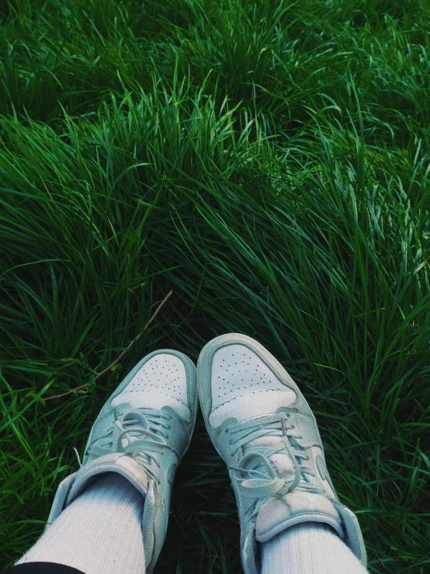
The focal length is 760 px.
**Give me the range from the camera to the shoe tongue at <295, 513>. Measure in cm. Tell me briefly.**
Approximately 76.5 centimeters.

